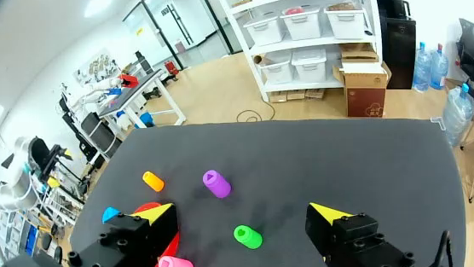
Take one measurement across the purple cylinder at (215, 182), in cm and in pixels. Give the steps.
Actual size: about 6.1 cm
Endpoints: (205, 172), (228, 195)
Size in the image = sqrt((228 - 205)^2 + (195 - 172)^2) = 33 px
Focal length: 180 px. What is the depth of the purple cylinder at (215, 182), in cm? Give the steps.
Distance = focal length * actual size / size in the image = 180 * 6.1 / 33 = 33.3 cm
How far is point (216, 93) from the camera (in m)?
2.34
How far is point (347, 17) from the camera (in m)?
0.90
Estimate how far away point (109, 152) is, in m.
1.93
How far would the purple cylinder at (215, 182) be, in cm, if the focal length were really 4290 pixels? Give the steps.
Distance = focal length * actual size / size in the image = 4290 * 6.1 / 33 = 793.0 cm
